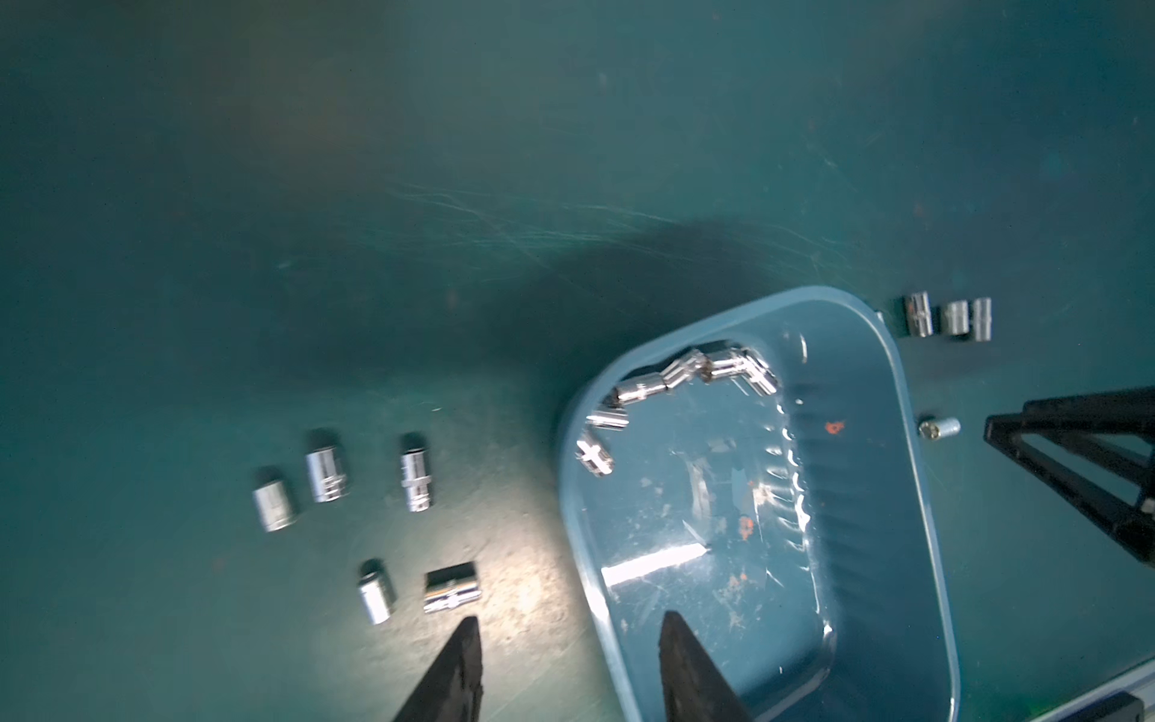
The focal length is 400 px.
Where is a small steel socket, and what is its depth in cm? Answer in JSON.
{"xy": [326, 477], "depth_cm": 17.4}
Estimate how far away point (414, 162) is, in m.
0.183
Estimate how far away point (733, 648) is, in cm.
24.1
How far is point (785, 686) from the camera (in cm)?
24.9
